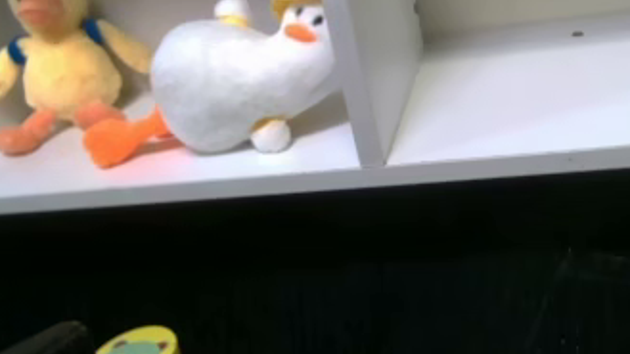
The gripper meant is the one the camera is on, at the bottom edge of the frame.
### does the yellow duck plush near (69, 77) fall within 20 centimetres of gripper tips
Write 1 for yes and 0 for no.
0

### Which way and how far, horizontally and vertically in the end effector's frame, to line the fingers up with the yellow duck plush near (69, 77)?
23.7 centimetres to the left and 9.1 centimetres down

